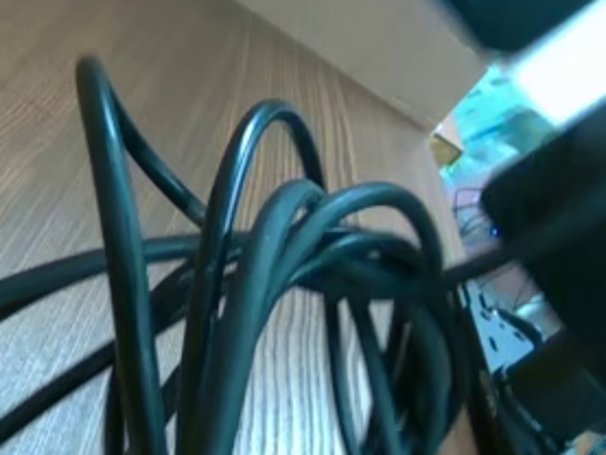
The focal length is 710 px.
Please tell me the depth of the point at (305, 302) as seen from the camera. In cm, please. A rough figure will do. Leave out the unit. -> 49
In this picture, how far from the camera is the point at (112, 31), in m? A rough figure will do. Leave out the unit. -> 0.61
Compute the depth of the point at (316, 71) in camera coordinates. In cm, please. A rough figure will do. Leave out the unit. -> 87
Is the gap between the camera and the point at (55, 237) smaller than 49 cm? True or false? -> True
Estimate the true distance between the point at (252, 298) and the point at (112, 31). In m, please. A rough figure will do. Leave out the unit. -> 0.58
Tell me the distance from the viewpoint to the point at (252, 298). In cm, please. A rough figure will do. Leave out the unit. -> 8
